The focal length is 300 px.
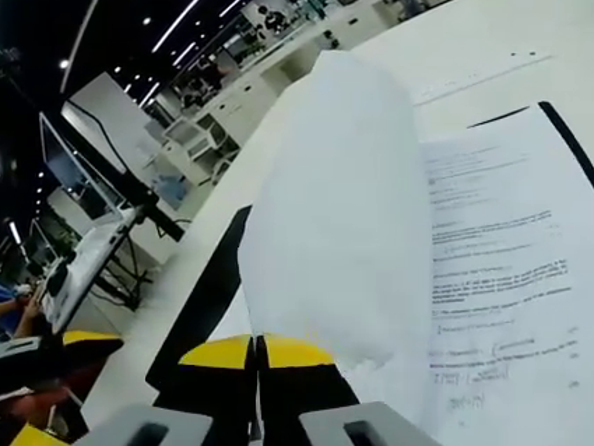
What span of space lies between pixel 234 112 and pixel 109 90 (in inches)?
115.43

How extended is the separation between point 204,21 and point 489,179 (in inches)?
246.51

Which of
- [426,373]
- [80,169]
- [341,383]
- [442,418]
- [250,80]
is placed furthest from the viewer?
[250,80]

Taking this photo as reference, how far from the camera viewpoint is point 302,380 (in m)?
0.080

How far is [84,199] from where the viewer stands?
20.56 inches

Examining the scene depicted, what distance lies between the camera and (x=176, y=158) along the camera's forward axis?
10.808 ft

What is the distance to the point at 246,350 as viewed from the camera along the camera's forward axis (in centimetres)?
9.7

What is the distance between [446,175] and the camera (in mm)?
246

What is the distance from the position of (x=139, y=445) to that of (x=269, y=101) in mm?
2632

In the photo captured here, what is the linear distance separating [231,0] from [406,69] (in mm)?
5906

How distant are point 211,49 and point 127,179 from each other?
547.1 cm

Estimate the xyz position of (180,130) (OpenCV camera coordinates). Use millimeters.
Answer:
(-1285, -1043, 3025)

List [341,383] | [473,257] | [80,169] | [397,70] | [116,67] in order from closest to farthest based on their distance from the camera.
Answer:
[341,383]
[473,257]
[80,169]
[397,70]
[116,67]

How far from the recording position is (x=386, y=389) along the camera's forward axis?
15.0 centimetres

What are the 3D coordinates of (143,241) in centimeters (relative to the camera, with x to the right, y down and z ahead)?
(-102.9, 13.3, 180.1)

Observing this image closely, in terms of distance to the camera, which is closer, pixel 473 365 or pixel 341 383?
pixel 341 383

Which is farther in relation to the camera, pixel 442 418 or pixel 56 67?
pixel 56 67

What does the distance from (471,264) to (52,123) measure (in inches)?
22.76

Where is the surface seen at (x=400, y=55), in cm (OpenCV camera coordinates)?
(24.6, -36.5, 55.6)

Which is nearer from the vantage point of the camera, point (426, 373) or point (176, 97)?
point (426, 373)

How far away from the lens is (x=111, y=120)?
3.680 m

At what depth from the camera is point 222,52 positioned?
482.1 cm

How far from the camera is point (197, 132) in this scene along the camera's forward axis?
2996mm
